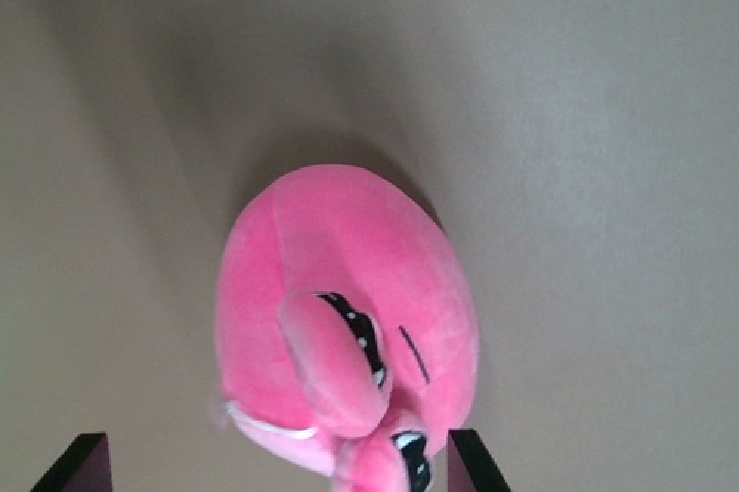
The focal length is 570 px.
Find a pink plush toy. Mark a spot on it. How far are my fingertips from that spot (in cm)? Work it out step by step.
Where the fingertips would meet: at (279, 441), depth ≈ 16.4 cm
Pink plush toy: at (348, 325), depth ≈ 23.2 cm
Ahead = object depth - fingertip depth = 23.2 - 16.4 = 6.8 cm
Right of the fingertips ≈ 2.3 cm
Down from the fingertips ≈ -2.2 cm
Straight-line distance = √(ahead² + right² + down²) = √(6.8² + 2.3² + (-2.2)²) = 7.5 cm
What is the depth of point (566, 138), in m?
0.347
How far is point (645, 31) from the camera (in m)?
0.324
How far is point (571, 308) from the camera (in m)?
0.370
